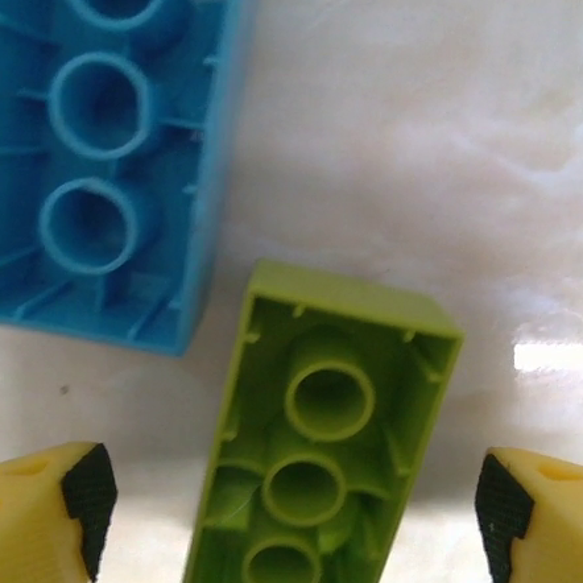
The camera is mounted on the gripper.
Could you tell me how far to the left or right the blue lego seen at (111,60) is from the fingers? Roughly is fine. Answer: Left by 2 cm.
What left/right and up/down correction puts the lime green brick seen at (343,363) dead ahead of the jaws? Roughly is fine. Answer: Right by 1 cm, then up by 3 cm.
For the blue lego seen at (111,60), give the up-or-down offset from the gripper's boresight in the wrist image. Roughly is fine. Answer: Up by 7 cm.
